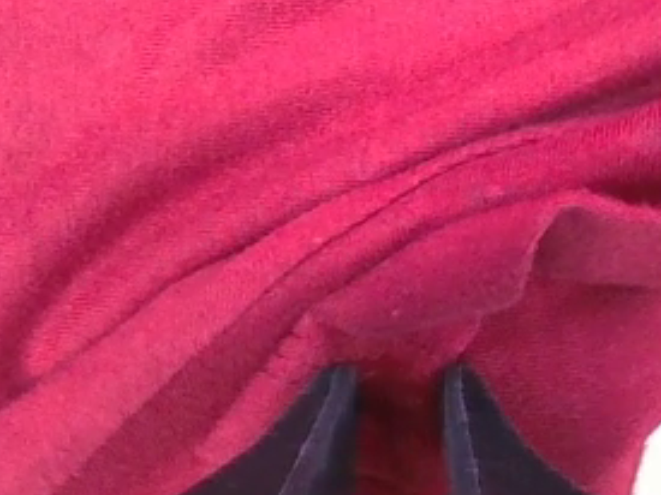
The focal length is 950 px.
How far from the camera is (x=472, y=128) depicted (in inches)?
5.51

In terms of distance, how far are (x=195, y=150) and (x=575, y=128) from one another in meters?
0.058

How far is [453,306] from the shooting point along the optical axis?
139 mm

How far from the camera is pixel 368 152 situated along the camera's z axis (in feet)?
0.467

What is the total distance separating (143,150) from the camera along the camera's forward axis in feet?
0.484

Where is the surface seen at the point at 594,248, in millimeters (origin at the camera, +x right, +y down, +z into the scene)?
(40, 0, 140)

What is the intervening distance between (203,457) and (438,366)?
4.1 centimetres

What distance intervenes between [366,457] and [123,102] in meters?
0.066

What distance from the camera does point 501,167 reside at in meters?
0.139

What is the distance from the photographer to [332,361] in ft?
0.473

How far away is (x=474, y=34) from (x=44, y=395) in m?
0.087

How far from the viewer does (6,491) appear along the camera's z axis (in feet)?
0.503

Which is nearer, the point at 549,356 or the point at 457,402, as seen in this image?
the point at 457,402

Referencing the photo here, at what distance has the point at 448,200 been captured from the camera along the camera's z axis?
0.139 meters

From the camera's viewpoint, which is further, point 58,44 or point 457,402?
point 58,44

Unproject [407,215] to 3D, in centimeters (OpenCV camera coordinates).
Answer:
(1.2, -0.5, 14.0)

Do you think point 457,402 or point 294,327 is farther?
point 294,327

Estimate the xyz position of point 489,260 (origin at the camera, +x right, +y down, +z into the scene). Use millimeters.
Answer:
(23, 2, 136)

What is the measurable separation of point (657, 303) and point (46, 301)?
97 millimetres

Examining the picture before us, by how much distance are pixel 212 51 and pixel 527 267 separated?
5.8 cm

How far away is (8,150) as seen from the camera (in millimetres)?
151
